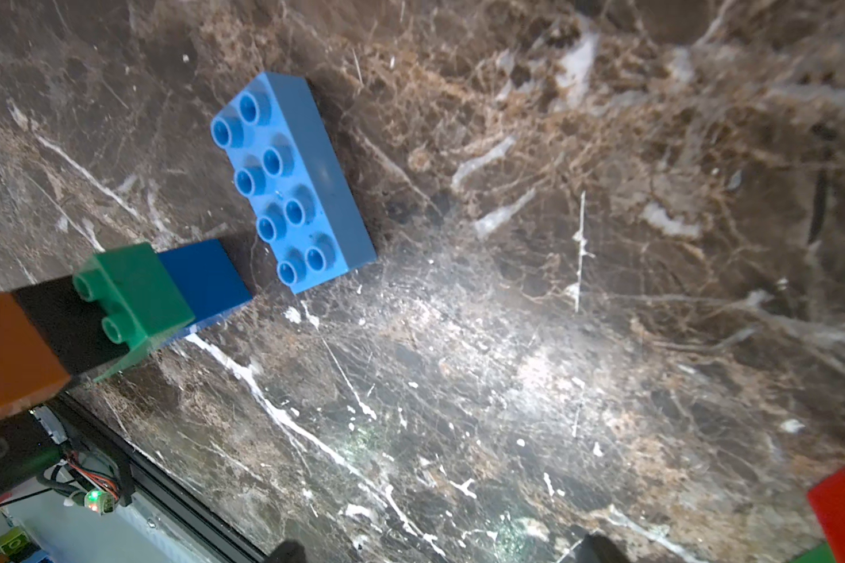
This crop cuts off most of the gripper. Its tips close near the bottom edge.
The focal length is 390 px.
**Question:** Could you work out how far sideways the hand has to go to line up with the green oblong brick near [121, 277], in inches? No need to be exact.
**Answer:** Best guess: 5 in left.

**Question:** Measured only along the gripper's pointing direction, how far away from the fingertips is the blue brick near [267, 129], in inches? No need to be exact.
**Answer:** Close to 3 in.

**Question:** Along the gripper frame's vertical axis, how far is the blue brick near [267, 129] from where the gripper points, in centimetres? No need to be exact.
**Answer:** Go 9 cm up.

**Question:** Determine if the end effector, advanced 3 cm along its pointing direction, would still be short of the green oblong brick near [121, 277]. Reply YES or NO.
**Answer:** YES

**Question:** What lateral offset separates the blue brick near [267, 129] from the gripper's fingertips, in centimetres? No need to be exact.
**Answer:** Something like 6 cm left.

